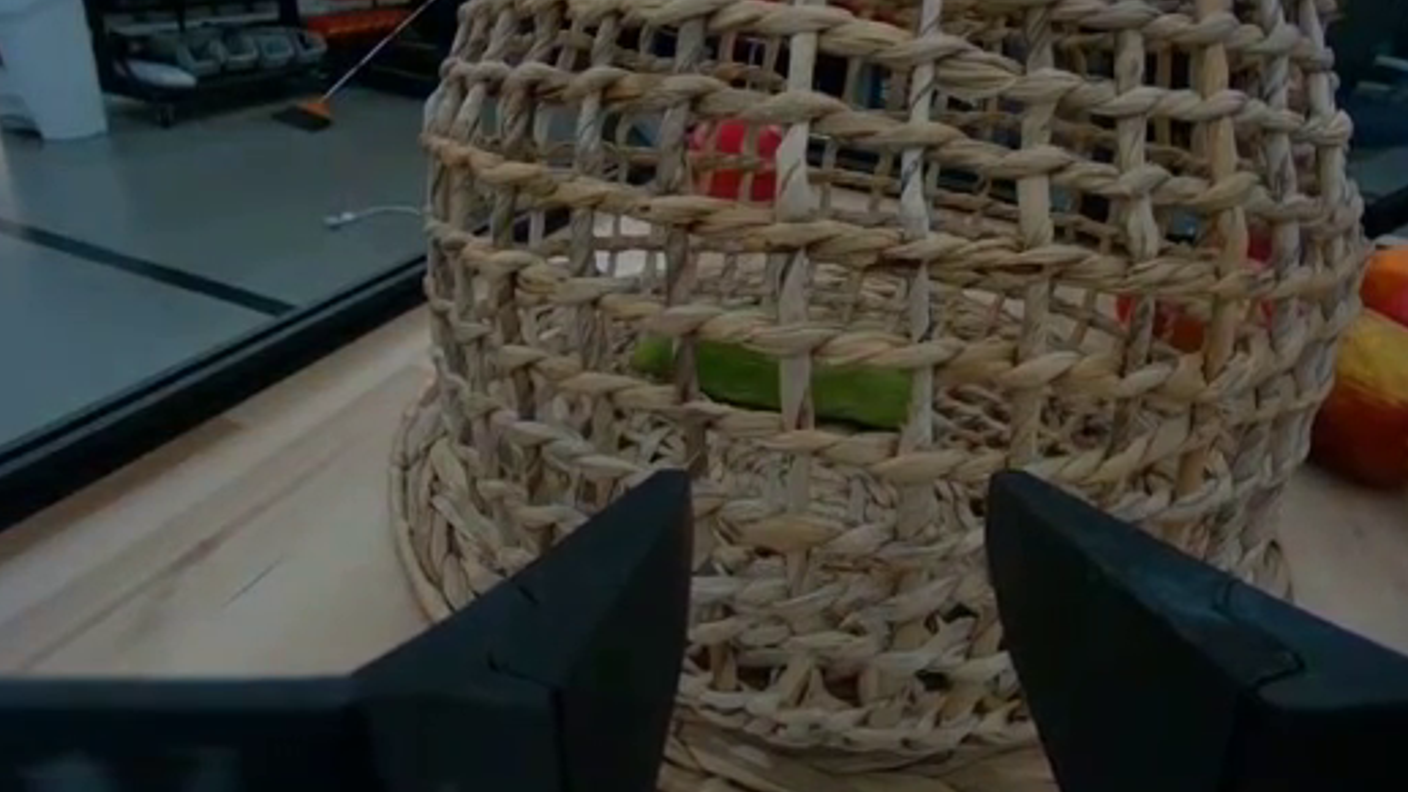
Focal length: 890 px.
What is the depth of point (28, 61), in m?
3.148
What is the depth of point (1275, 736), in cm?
5.7
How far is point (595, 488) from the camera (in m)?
0.231
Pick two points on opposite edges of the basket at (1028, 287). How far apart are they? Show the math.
Real size ≈ 25.8 cm
Opposite edges: (434, 352), (1333, 352)
Size in pixels = 1333 − 434 = 899 px
